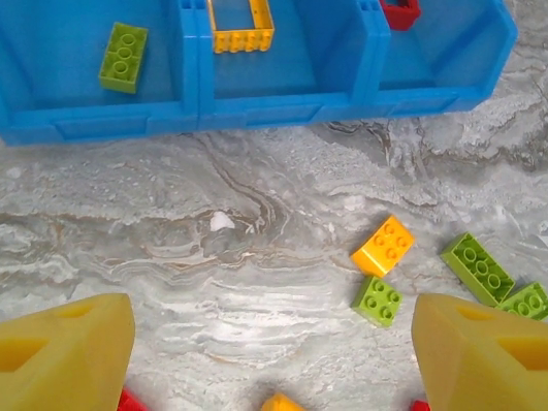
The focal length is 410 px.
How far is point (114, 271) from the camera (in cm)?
32.8
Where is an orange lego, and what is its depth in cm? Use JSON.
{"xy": [391, 241], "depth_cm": 37.3}
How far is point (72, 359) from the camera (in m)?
0.067
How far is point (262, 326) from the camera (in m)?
0.337
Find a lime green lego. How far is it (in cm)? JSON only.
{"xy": [123, 59], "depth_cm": 37.3}
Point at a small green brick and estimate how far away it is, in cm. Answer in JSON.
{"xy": [378, 299], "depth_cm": 34.9}
